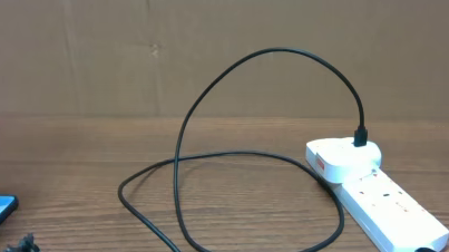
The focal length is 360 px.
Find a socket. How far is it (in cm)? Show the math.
Position in the image: (378, 201)
Edges: (367, 236), (414, 199)
Size in pixels = √((414 − 367)² + (236 − 199)²) = 60 px
Physical size ≈ 6.2 cm
Depth = focal length × physical size ÷ size in pixels = 360 × 6.2 ÷ 60 = 37.2 cm
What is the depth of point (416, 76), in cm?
58.0
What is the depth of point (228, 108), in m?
0.632
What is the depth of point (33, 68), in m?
0.624
